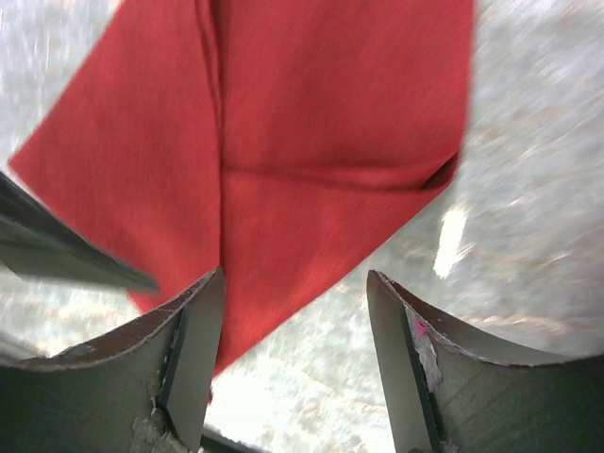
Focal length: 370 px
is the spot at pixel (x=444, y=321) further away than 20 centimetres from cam nope
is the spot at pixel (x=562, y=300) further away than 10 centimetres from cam yep
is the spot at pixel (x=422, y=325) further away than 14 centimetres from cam nope
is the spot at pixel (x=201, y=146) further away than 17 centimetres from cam yep
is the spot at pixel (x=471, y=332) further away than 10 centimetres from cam nope
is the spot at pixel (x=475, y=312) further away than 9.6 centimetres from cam yep
